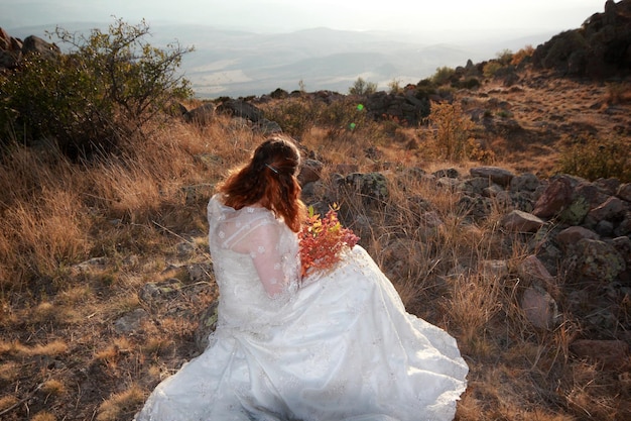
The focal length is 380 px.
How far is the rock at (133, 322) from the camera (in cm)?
334.4
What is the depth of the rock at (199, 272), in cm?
393.4
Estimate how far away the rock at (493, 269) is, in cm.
375.6
